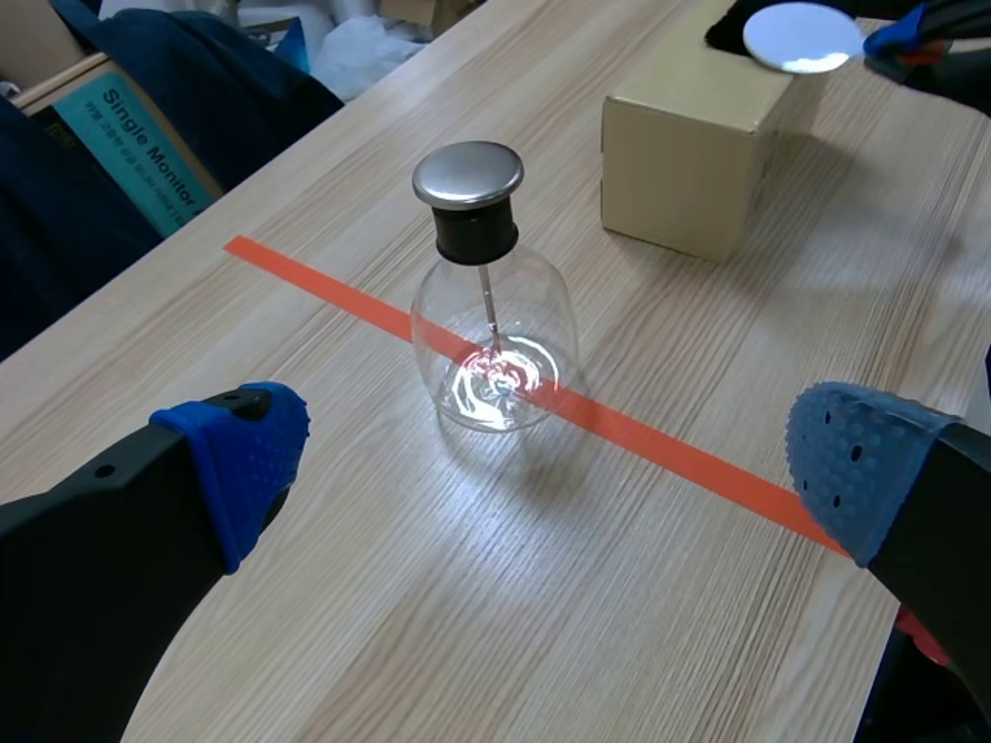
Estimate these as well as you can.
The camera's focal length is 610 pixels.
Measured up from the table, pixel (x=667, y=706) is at 0cm.
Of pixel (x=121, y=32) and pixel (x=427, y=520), pixel (x=427, y=520) is lower.
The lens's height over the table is 31cm.
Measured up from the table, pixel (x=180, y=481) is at 24cm.
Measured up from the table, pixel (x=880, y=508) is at 22cm.
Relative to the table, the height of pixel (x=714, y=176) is 7cm.
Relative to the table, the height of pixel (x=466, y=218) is 14cm.
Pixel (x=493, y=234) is 13cm above the table.
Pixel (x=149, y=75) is 9cm above the table.
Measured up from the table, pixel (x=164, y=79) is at 8cm.
